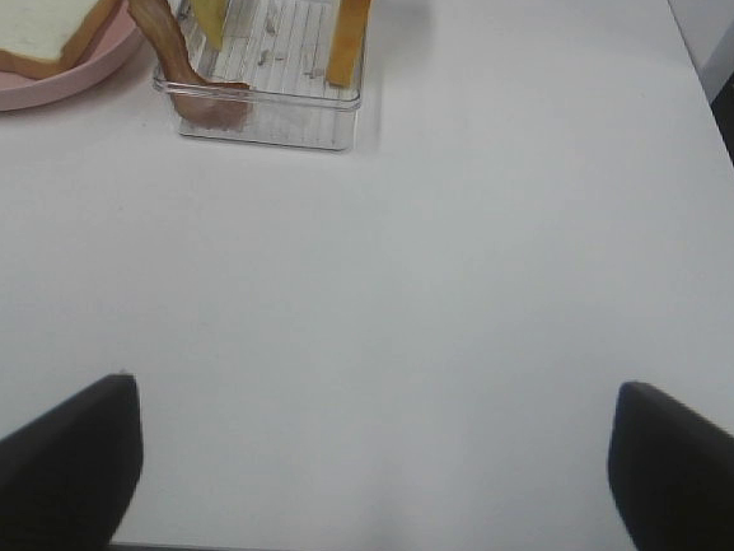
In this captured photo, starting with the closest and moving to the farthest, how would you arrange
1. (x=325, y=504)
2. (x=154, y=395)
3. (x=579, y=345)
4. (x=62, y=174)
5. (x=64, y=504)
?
(x=64, y=504), (x=325, y=504), (x=154, y=395), (x=579, y=345), (x=62, y=174)

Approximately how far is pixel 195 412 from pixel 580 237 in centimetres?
26.5

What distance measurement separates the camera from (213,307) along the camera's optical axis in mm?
372

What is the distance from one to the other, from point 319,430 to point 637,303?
213mm

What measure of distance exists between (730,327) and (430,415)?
0.657ft

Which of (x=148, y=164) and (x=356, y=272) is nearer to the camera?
(x=356, y=272)

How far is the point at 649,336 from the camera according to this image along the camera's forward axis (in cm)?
38.4

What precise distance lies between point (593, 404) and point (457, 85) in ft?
0.866

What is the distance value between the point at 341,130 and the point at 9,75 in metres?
0.234

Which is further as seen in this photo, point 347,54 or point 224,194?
point 347,54

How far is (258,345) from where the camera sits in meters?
0.362

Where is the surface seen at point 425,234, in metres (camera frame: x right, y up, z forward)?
(0.038, 0.027, 0.413)

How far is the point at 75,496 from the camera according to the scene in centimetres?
9.7

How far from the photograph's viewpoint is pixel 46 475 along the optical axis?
0.088 metres

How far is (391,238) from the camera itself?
409mm

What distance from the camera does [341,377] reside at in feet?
1.164

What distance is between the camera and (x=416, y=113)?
1.550ft

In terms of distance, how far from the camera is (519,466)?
1.103 ft

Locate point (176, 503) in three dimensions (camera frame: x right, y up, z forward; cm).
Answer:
(-9.2, -10.9, 31.4)

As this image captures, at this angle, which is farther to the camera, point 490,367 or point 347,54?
point 347,54

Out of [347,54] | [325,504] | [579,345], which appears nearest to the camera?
[325,504]

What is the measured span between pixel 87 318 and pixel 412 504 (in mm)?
204

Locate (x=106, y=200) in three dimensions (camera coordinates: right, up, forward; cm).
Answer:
(-16.4, 4.8, 40.7)
